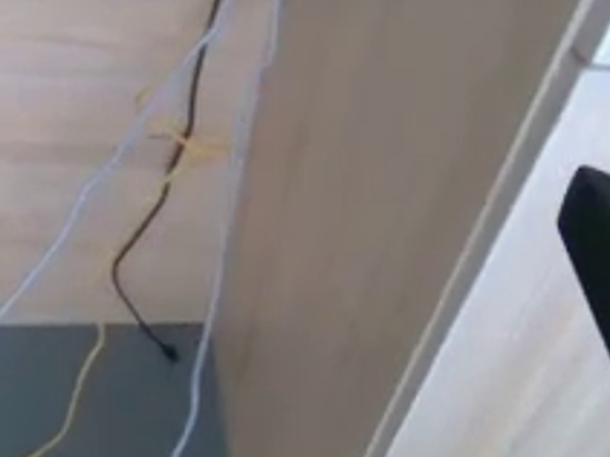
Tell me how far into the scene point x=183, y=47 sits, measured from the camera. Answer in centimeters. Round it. I'd estimate 100 centimetres.
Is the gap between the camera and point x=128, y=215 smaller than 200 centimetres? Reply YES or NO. YES.
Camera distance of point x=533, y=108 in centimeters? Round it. 51 centimetres or so.
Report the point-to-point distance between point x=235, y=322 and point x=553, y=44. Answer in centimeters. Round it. Somewhere around 74 centimetres.
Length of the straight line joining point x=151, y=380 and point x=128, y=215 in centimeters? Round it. roughly 23 centimetres
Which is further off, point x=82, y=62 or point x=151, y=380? Point x=151, y=380, by depth.
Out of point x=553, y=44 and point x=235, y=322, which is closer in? Pretty sure it's point x=553, y=44.
